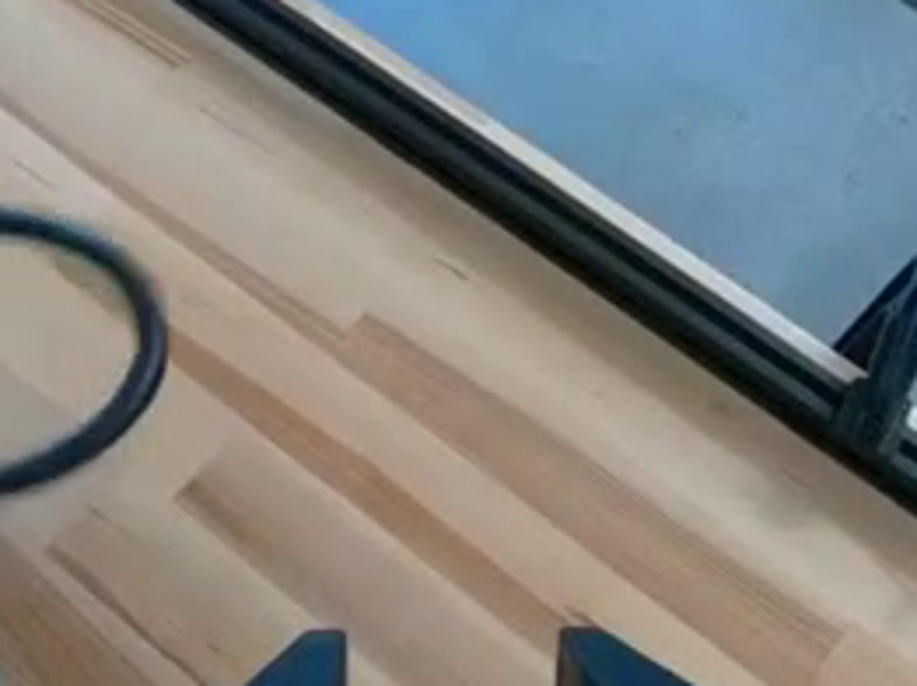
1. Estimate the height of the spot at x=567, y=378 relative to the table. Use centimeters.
About 0.0 cm.
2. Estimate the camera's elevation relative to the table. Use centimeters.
About 41.8 cm.
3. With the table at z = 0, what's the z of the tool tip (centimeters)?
About 31.1 cm.
